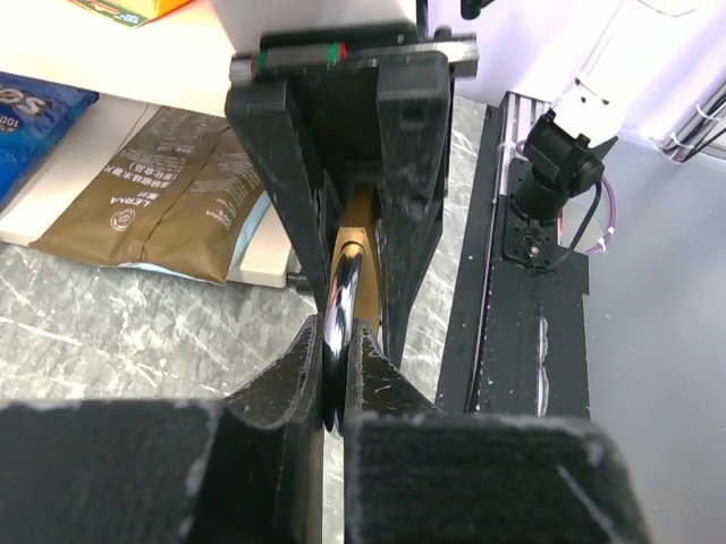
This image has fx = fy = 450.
* **the point at (467, 255) vs the chrome shackle near (345, 279) nearer:** chrome shackle near (345, 279)
* **the point at (219, 222) depth value (inches):** 16.8
* **the point at (286, 339) distance to camera (inches):** 17.4
* **extra camera distance the point at (724, 257) compared to the point at (420, 251) (inches):** 17.5
* **estimated depth of the point at (19, 308) (inches):** 16.3
* **depth to the point at (355, 322) (inches):** 5.4
